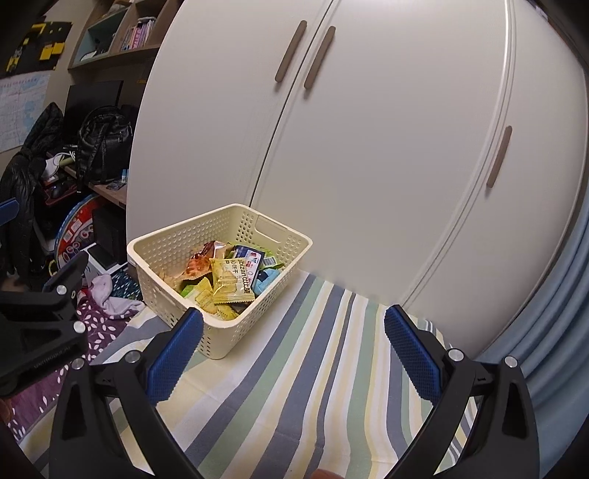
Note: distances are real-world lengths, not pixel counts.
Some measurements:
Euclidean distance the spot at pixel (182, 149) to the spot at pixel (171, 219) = 20.5 cm.
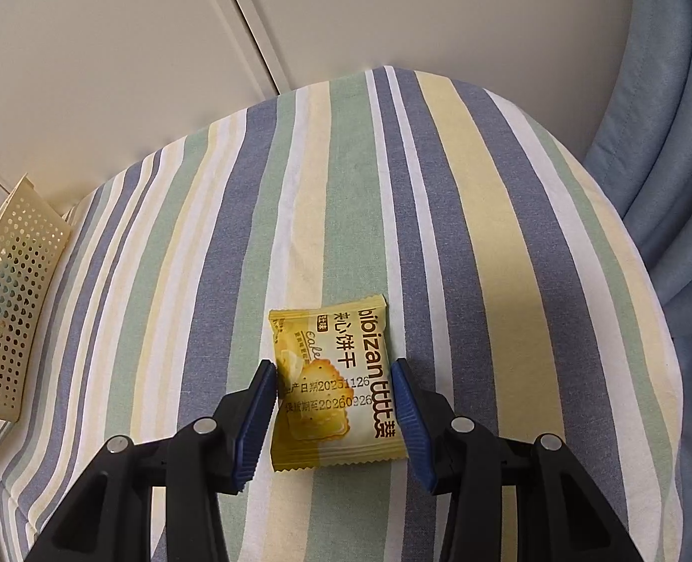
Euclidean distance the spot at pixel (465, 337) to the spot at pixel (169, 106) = 32.6 cm.
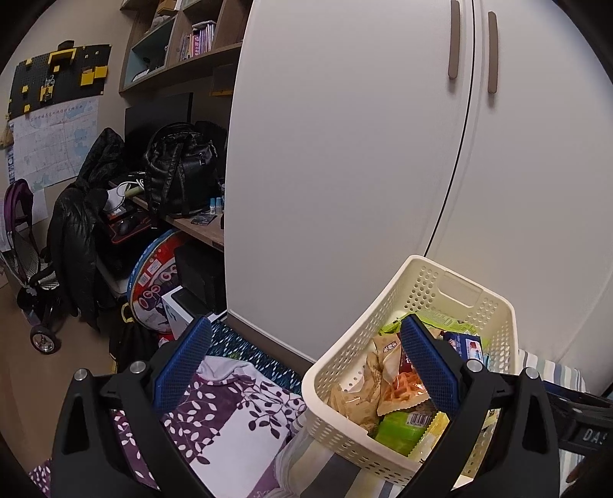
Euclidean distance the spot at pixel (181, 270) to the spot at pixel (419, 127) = 80.6 cm.
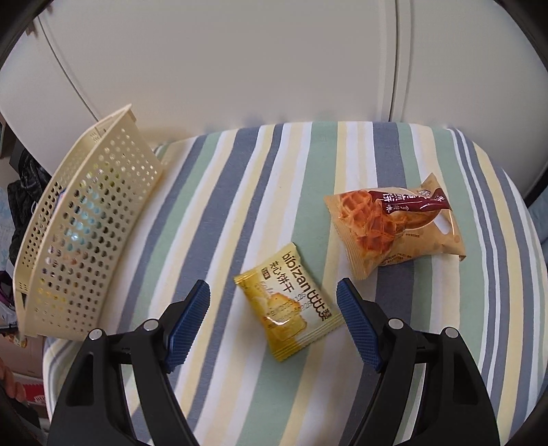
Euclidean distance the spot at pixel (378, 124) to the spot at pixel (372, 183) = 8.8 cm.
